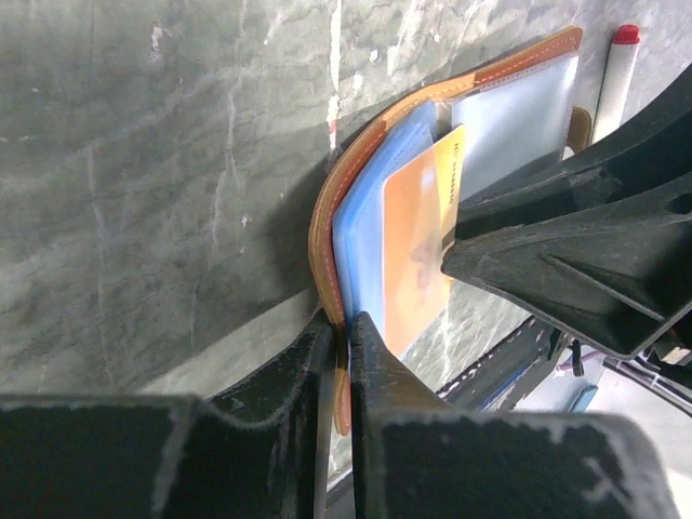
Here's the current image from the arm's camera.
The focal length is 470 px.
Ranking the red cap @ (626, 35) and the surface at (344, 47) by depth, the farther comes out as the red cap @ (626, 35).
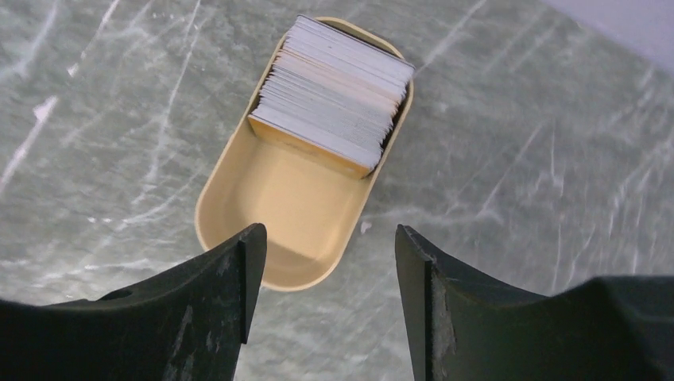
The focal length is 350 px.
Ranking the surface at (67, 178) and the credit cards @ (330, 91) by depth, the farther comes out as the surface at (67, 178).
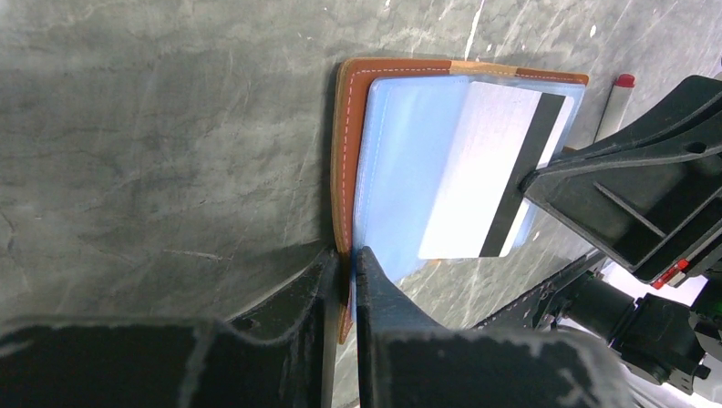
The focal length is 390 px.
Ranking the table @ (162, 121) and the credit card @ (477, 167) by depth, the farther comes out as the credit card.
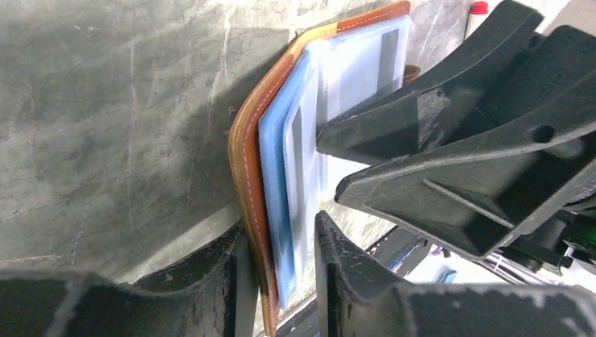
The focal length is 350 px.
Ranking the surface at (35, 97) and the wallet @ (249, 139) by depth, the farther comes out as the wallet @ (249, 139).
